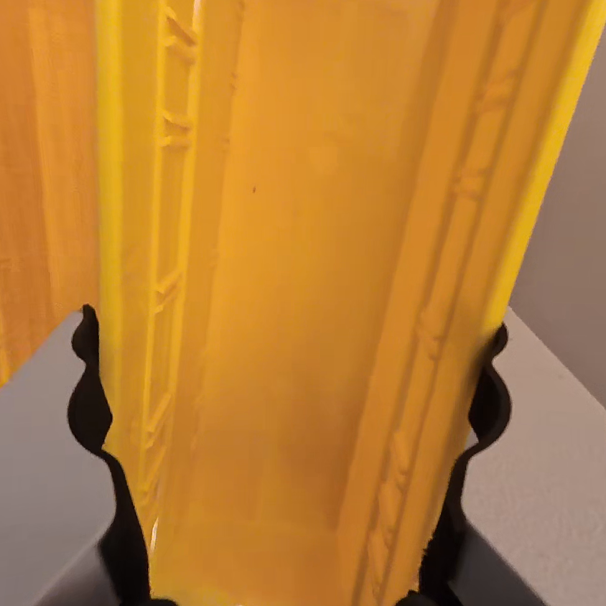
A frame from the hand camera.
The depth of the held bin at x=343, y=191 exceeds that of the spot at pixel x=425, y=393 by 5.5 cm.
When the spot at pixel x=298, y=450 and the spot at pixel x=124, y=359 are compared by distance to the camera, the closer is the spot at pixel x=124, y=359.
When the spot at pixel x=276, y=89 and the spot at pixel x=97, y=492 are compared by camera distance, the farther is the spot at pixel x=276, y=89.
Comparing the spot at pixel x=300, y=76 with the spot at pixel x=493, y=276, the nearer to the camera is the spot at pixel x=493, y=276.
